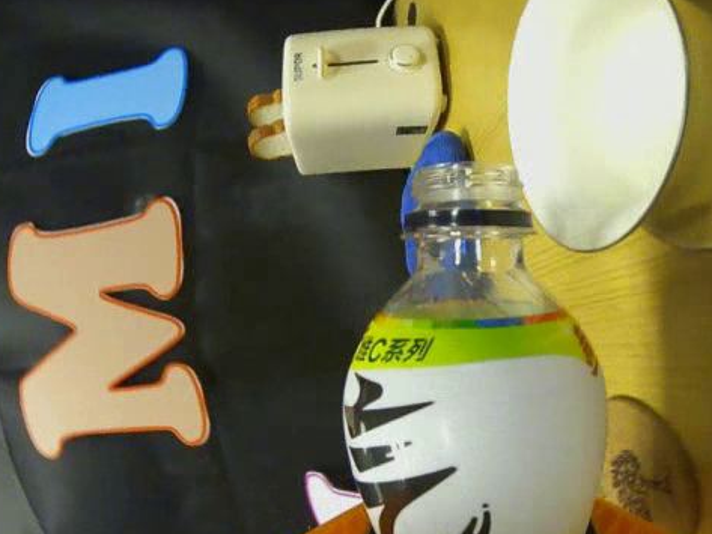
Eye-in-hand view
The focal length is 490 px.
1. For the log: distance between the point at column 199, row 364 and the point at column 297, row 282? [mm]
190 mm
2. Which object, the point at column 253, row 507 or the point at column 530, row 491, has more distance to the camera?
The point at column 253, row 507
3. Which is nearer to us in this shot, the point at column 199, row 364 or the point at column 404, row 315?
The point at column 404, row 315
